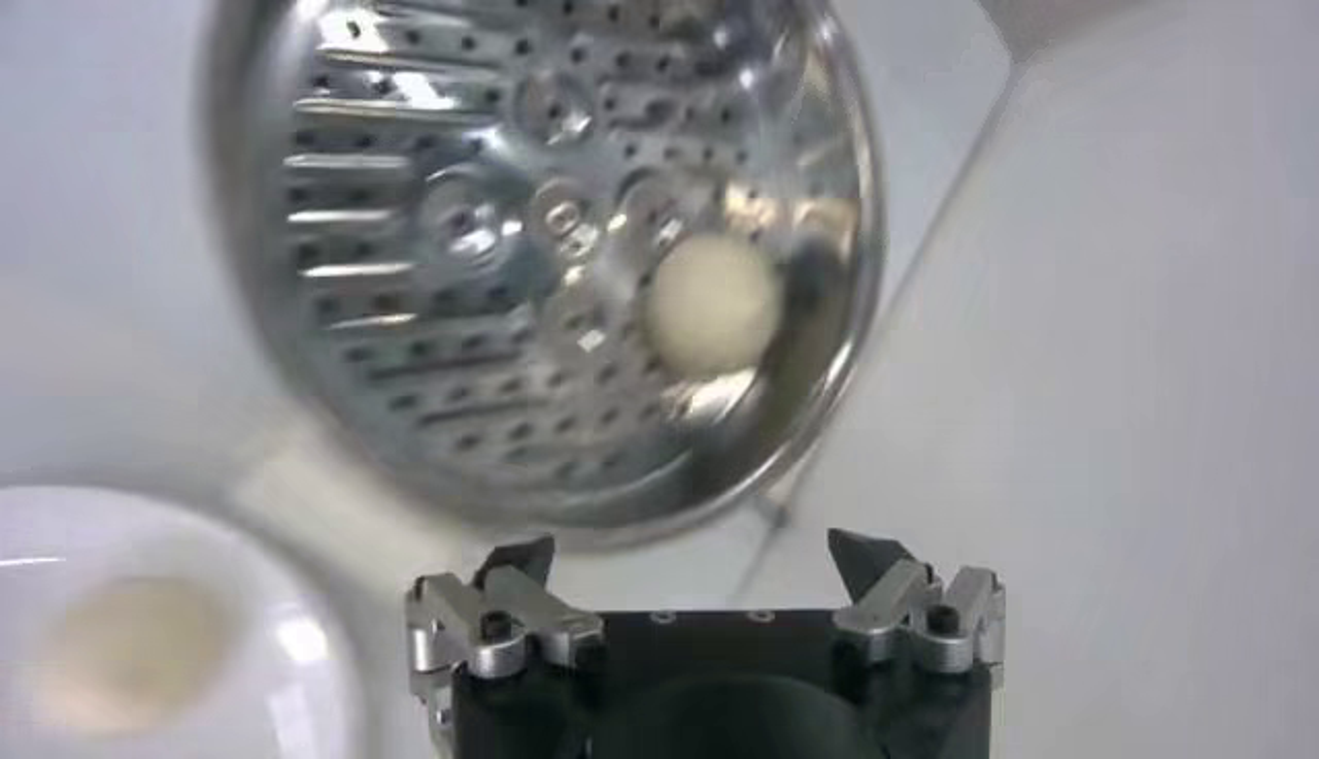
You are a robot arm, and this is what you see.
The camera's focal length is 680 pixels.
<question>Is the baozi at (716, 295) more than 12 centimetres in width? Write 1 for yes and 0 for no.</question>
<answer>0</answer>
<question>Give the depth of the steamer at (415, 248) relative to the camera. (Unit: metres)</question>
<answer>0.303 metres.</answer>
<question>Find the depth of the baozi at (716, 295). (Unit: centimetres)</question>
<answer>33.8 centimetres.</answer>
